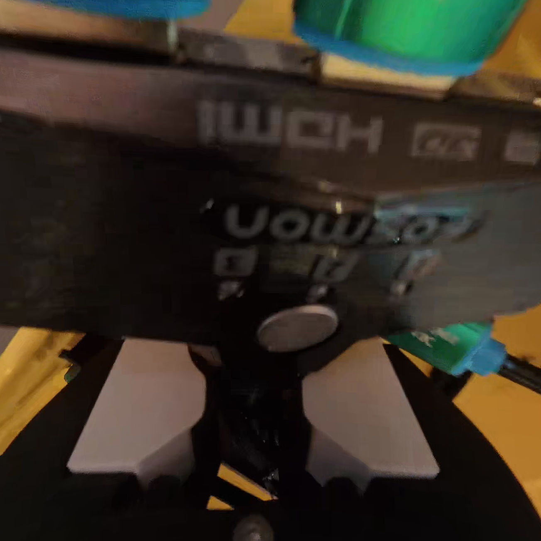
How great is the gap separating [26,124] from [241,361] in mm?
53

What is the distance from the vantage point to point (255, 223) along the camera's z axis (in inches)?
1.87

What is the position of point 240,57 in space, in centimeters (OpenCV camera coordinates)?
(-0.4, -2.4, 4.2)

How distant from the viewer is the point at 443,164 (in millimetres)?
46

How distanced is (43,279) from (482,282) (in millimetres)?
74

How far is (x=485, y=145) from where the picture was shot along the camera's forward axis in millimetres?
46

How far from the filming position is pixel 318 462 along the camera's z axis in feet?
0.222

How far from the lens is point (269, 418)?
0.091m

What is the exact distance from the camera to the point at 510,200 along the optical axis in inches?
1.99

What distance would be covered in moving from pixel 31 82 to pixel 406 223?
0.158ft

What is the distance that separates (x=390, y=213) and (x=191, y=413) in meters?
0.055

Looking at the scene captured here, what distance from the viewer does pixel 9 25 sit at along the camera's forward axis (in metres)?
0.036

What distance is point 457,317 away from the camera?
69 millimetres

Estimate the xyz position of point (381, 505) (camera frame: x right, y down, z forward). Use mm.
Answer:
(20, 43, 57)

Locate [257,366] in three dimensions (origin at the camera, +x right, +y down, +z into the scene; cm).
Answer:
(-0.3, 2.2, 7.2)

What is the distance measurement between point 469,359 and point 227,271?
7.0 centimetres

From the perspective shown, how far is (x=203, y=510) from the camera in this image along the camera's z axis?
0.158 ft
